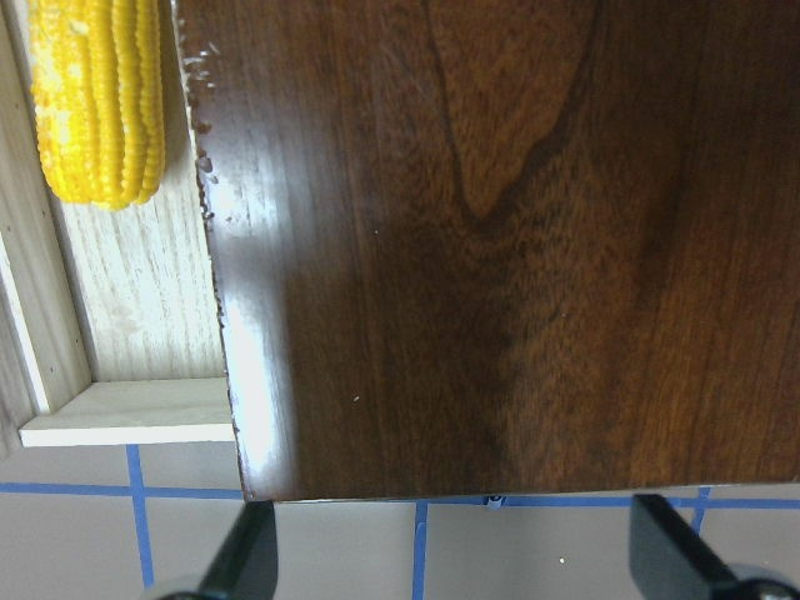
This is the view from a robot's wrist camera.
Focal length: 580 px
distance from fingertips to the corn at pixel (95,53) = 22.0 cm
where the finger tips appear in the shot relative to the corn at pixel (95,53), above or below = below
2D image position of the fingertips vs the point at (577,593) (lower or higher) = higher
